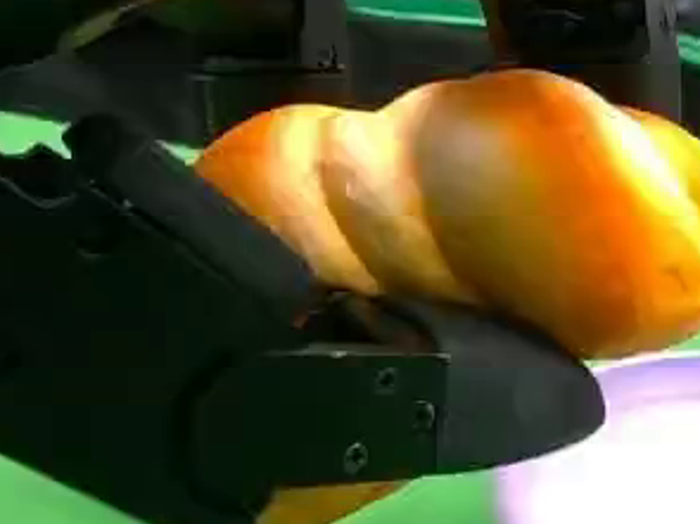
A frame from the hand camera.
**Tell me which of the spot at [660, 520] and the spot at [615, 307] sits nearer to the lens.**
the spot at [615, 307]

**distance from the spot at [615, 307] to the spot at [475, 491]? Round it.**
15 cm

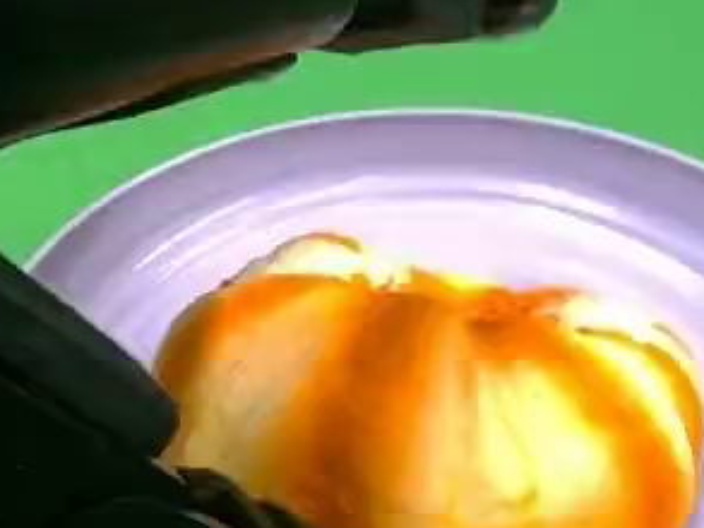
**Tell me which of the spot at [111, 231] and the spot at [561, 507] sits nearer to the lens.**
the spot at [561, 507]

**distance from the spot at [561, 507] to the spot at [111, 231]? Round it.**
14 cm

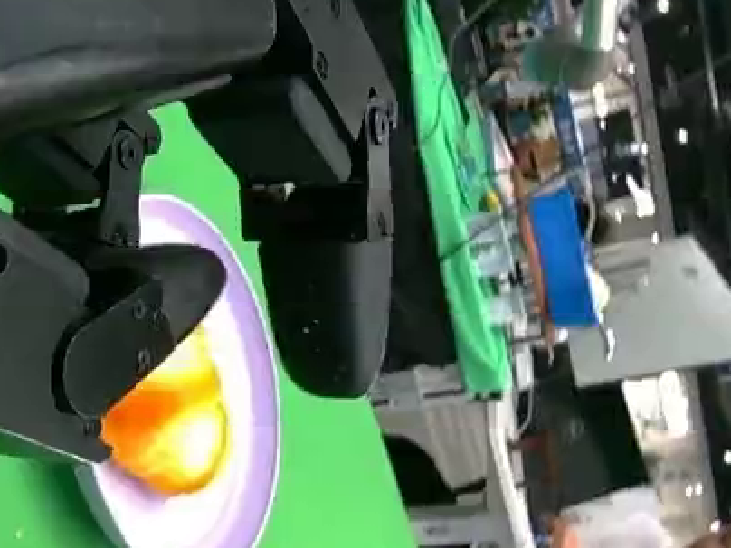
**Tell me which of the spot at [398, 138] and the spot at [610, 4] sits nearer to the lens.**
the spot at [398, 138]

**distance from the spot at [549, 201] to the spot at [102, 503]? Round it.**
108 cm

